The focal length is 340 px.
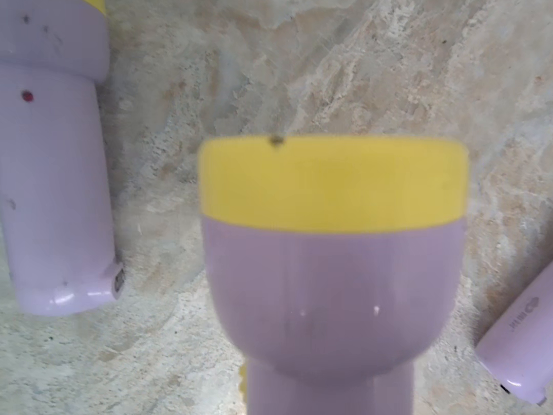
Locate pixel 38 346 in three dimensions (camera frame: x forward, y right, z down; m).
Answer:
(0.180, -0.113, 0.064)

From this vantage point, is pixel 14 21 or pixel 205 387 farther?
pixel 205 387

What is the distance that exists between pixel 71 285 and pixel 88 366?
57mm

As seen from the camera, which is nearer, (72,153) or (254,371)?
(254,371)

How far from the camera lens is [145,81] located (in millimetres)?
174

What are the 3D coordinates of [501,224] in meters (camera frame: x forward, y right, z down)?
(0.178, 0.128, 0.009)

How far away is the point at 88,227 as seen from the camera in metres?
0.151

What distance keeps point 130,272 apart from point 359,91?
139 millimetres

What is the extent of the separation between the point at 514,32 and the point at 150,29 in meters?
0.179

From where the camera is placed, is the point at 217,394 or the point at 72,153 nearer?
the point at 72,153

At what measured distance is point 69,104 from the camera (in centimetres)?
14.7

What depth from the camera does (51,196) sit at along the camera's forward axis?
14.4 centimetres

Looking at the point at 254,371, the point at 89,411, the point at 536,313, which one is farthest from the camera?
the point at 89,411

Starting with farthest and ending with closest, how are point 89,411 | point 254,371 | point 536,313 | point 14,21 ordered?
1. point 89,411
2. point 536,313
3. point 14,21
4. point 254,371

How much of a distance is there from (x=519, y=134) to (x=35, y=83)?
218 mm

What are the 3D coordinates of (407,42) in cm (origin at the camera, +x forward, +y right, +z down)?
(17.4, 6.7, -7.6)

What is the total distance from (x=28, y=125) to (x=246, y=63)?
87 millimetres

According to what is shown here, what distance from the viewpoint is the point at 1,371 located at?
0.181m

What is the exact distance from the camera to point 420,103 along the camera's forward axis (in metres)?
0.175

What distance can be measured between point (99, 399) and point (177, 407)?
3.8 cm

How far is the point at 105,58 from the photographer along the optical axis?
15.7 cm

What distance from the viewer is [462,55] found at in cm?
17.4

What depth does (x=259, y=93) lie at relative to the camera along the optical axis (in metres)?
0.174
